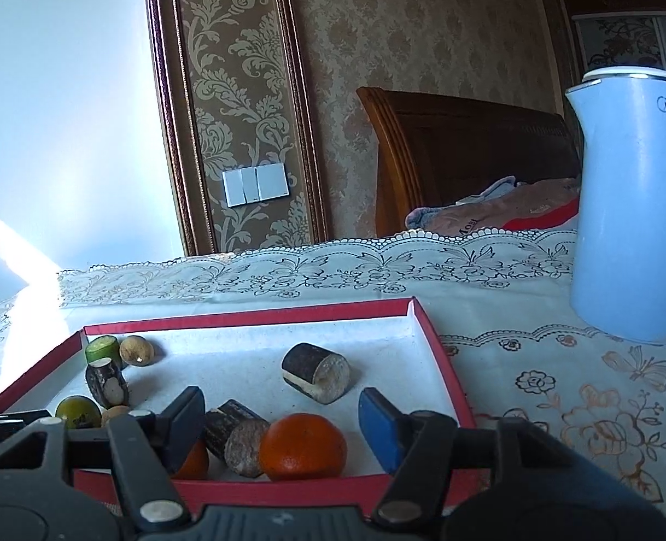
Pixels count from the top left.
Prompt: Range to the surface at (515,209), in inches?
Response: 48.1 in

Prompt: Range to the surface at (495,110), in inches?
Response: 64.4 in

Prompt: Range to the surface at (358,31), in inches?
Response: 46.9 in

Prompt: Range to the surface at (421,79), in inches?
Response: 55.0 in

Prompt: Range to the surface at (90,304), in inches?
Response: 20.0 in

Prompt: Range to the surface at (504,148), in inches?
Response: 64.0 in

